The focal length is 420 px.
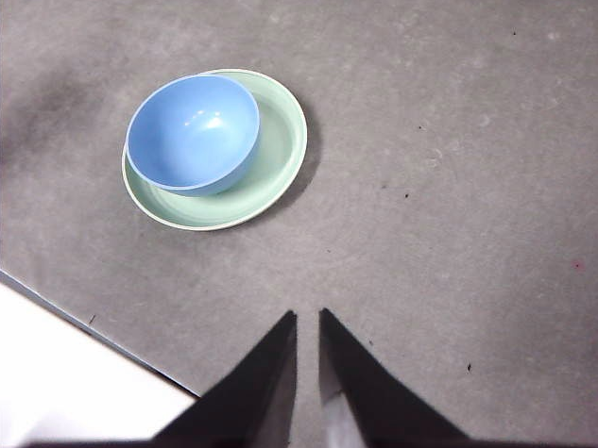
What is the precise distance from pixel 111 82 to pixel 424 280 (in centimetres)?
44.5

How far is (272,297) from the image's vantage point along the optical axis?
399 mm

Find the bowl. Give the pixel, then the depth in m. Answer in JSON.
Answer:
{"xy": [193, 132], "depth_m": 0.474}

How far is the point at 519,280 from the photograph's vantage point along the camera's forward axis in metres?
0.373

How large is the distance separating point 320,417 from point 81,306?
256 millimetres

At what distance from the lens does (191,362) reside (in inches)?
15.28

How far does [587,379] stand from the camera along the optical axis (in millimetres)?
336

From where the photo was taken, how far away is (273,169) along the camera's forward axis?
1.464ft

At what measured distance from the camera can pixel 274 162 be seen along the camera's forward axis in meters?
0.449

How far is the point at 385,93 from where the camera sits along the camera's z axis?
472 mm

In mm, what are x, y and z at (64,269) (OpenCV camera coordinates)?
(-241, 47, 446)

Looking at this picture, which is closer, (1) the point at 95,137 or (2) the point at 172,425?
(2) the point at 172,425

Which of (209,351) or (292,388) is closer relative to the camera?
(292,388)

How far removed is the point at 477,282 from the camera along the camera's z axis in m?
0.378

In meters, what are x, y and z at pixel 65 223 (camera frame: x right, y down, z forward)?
(-0.252, -0.001, 0.468)

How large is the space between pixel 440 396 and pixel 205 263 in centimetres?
24.4

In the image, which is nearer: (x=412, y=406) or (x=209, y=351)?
(x=412, y=406)

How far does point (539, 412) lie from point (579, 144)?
0.839 ft
